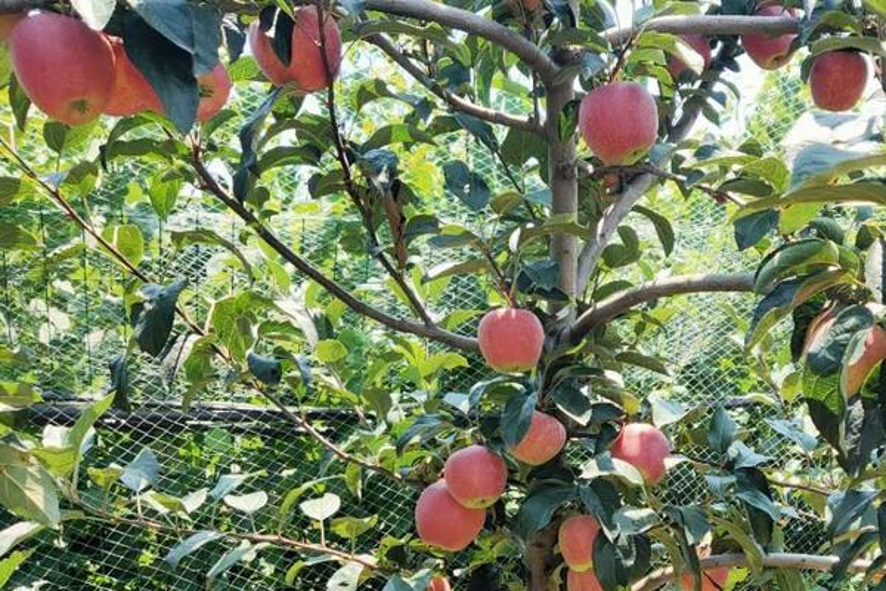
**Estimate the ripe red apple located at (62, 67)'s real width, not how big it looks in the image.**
approximately 0.08 metres

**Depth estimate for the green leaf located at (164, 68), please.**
approximately 1.32 metres

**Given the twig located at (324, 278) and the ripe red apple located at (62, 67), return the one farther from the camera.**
the twig

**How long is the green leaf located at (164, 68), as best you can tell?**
approximately 0.10 metres

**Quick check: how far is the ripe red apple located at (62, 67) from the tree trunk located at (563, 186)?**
approximately 0.77 metres

